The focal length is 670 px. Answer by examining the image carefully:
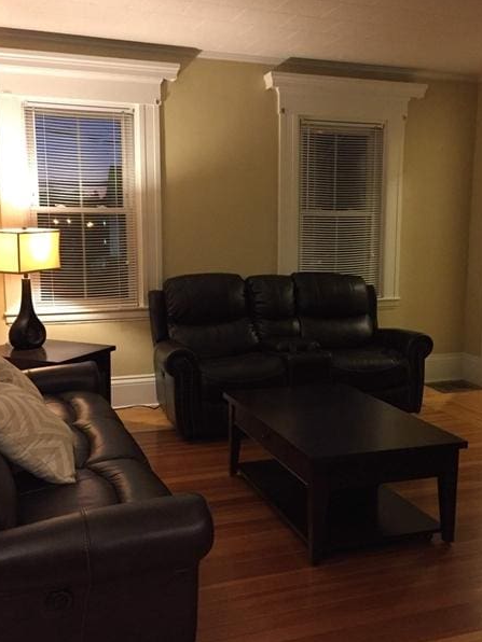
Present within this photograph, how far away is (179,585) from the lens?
1956 mm

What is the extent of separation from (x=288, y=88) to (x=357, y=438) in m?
3.19

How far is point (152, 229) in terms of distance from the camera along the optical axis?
4912 mm

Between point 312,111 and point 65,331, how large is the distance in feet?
8.21

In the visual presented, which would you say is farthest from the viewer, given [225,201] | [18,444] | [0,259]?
[225,201]

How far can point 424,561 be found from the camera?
273 centimetres

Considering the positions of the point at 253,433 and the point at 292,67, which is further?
the point at 292,67

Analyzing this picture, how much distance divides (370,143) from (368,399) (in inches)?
107

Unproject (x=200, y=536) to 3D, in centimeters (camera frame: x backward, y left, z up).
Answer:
(-189, 12, -61)

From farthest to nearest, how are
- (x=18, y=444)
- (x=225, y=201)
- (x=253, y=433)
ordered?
(x=225, y=201)
(x=253, y=433)
(x=18, y=444)

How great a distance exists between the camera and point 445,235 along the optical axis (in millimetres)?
5775

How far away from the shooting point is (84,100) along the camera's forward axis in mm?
4652

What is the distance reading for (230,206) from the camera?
5.10 metres

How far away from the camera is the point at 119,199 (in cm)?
487

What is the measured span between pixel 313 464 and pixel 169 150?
9.97ft

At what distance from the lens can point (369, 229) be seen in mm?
5555

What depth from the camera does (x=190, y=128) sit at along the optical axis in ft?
16.2

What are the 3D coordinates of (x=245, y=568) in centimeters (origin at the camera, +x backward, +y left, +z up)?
(-268, -2, -100)

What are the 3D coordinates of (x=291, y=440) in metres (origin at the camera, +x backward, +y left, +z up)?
(-2.82, -0.21, -0.50)

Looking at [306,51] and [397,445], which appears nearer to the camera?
[397,445]

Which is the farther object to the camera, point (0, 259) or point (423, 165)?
point (423, 165)

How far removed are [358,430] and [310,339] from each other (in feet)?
6.48

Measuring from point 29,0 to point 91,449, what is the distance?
101 inches
